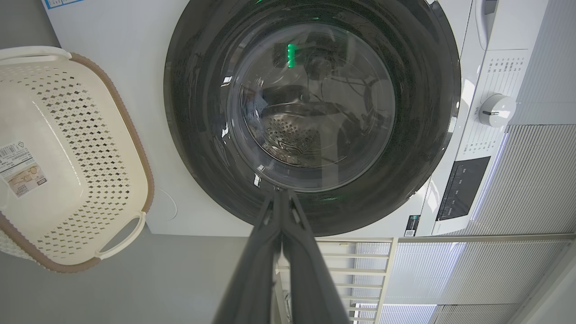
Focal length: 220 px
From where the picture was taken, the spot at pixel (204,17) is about 11 in away.
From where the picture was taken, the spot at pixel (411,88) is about 12 in away.
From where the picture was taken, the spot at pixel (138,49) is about 13 in away.
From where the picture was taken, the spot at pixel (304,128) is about 16 in away.
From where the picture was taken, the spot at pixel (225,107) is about 15 in away.
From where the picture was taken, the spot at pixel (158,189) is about 19 in away.
